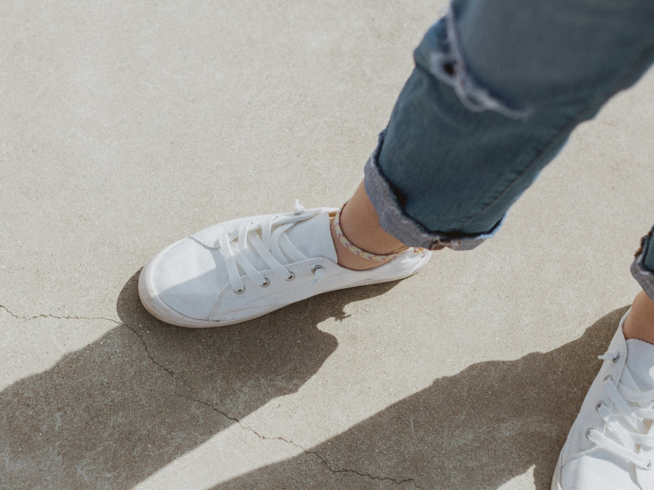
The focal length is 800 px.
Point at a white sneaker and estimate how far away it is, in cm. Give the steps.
Pixel: (256, 270)
Endpoints: (138, 287), (428, 252)
Apparent span = sqrt((428 - 138)^2 + (287 - 252)^2) = 292 px
Actual span: about 26.0 cm
Distance from the camera = focal length * actual span / apparent span = 800 * 26.0 / 292 = 71.2 cm
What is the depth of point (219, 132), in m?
0.808
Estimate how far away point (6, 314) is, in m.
0.715
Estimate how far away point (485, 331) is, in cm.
77.5
